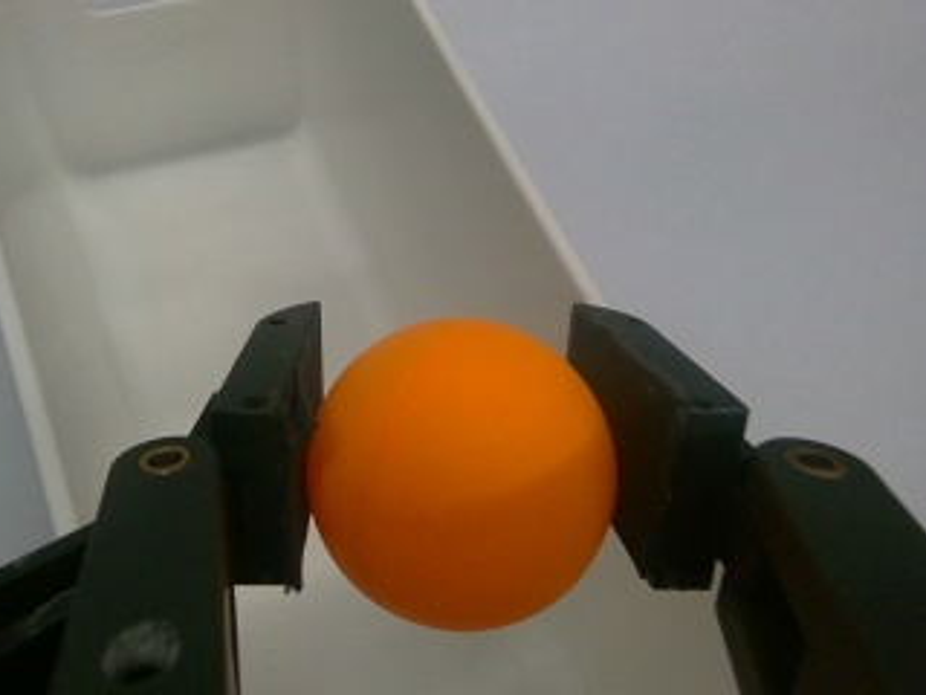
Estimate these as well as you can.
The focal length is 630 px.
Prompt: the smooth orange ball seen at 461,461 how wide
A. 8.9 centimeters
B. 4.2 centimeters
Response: B

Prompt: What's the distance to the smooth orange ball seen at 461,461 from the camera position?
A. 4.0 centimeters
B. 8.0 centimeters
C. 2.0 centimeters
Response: B

